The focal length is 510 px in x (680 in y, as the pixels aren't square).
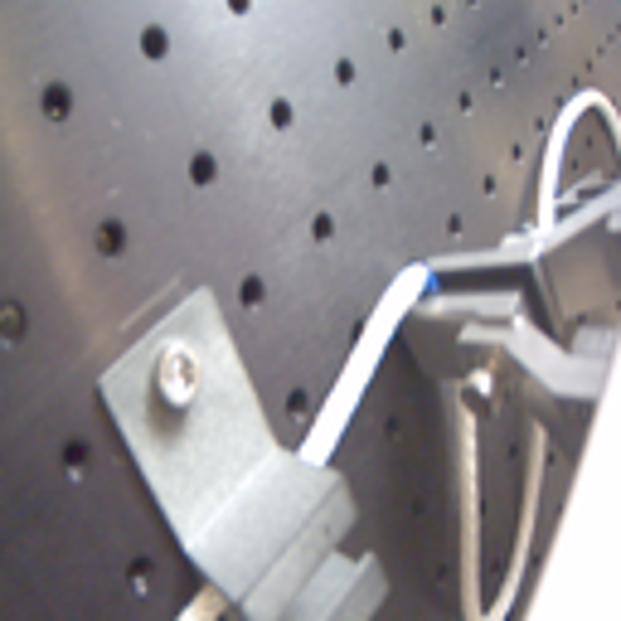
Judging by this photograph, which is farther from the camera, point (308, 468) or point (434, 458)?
point (434, 458)

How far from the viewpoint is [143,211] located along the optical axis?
104 mm

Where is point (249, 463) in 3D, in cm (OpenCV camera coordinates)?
(-1.5, 2.6, 11.6)

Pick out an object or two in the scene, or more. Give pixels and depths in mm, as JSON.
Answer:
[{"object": "grey metal clip", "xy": [230, 473], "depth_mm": 113}]

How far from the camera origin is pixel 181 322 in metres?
0.106

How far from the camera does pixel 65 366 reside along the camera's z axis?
0.094m

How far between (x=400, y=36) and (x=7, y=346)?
0.131m

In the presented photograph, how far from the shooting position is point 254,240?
0.395ft

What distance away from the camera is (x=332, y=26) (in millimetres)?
135

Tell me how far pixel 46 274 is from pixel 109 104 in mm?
30

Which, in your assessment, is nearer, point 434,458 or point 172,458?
point 172,458

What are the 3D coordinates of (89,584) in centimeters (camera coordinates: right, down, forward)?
(-4.8, 4.3, 9.6)

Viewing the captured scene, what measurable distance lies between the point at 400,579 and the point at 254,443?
67 millimetres

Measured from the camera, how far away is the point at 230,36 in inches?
4.56

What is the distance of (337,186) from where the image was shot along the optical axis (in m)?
0.135

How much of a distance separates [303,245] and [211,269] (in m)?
0.026

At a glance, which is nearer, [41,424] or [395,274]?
[41,424]

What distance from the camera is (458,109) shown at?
16.8cm
